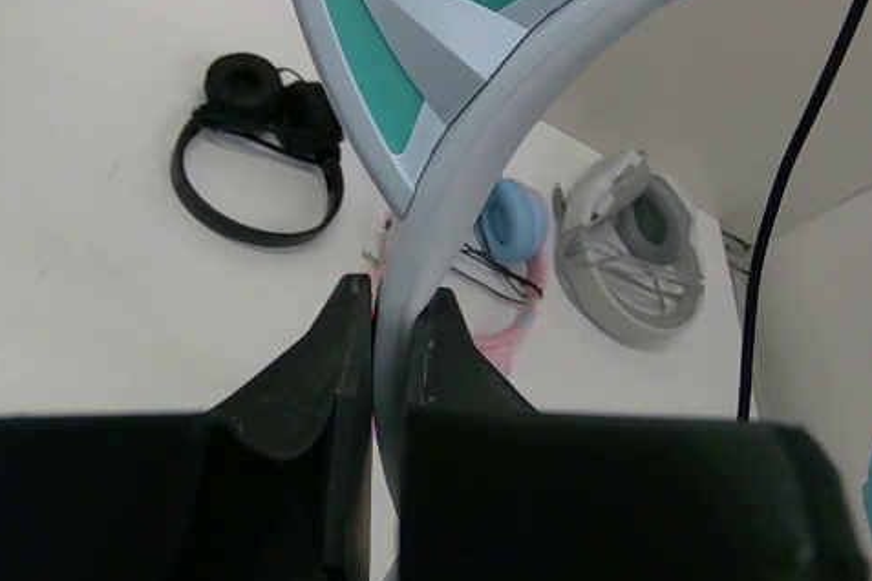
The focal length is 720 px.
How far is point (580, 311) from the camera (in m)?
0.80
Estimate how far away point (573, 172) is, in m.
0.91
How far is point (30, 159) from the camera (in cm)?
53.3
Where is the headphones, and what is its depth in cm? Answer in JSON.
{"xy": [289, 119], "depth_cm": 64.9}
